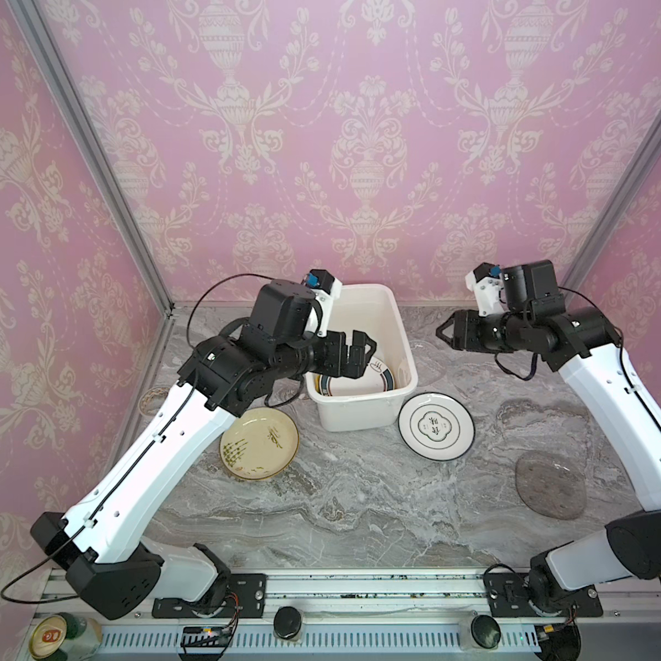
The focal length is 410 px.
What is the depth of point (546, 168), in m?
0.945
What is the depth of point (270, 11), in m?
0.723
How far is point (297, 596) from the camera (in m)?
0.768
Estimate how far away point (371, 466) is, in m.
0.917
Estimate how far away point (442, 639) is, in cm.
71.7
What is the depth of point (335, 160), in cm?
93.2
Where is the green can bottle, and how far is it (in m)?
(63, 635), 0.625 m
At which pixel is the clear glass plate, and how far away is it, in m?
(551, 484), 0.890 m
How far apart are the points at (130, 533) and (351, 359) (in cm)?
32.9
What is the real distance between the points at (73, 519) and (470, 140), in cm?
96.2
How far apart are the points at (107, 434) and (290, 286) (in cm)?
75.0
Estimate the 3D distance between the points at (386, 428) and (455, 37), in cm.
80.4
